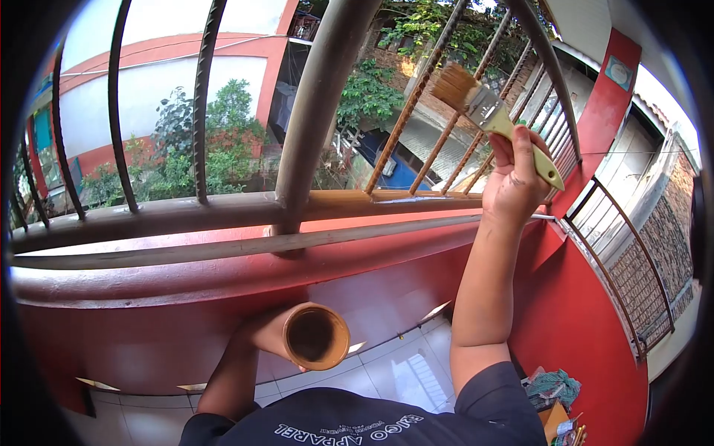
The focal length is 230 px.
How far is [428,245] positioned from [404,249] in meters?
0.064

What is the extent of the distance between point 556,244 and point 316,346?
158.1 centimetres

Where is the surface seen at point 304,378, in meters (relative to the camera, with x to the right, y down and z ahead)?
(-0.335, 0.936, 1.174)

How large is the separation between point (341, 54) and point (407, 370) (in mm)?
1887

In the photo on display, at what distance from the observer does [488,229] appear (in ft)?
0.814

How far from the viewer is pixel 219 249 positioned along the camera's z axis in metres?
0.250

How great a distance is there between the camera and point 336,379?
48.65 inches

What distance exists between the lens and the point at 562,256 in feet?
4.013

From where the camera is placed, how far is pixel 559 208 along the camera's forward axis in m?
1.262

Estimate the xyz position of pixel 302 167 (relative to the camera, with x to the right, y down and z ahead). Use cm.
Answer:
(-6.2, -6.8, 24.7)

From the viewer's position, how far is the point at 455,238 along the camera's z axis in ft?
1.575

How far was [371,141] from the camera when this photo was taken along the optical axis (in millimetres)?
7127

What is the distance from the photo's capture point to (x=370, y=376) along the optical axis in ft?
4.300

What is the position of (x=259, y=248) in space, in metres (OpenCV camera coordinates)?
(-0.130, 0.027, 0.280)

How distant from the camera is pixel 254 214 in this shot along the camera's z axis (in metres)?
0.262

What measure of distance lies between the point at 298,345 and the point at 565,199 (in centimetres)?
196.6

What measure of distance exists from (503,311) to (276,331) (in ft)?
1.062
